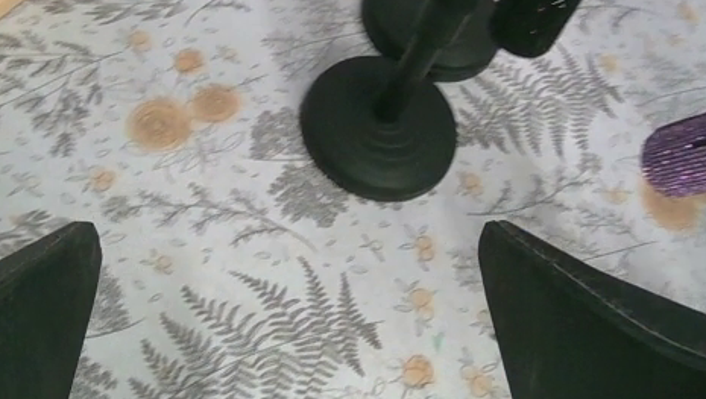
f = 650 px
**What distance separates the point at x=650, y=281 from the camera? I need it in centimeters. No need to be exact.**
Approx. 46 centimeters.

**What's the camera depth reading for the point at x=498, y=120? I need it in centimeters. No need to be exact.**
Approx. 49 centimeters.

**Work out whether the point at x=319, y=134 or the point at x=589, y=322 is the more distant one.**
The point at x=319, y=134.

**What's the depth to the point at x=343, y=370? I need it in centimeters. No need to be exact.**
Approx. 38 centimeters.

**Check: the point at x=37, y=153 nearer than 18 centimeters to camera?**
No.

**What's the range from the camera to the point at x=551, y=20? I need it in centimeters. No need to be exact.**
Approx. 34 centimeters.

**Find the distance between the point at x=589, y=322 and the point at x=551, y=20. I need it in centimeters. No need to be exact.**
Approx. 27 centimeters.

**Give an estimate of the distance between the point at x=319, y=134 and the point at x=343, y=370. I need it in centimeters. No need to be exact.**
Approx. 15 centimeters.

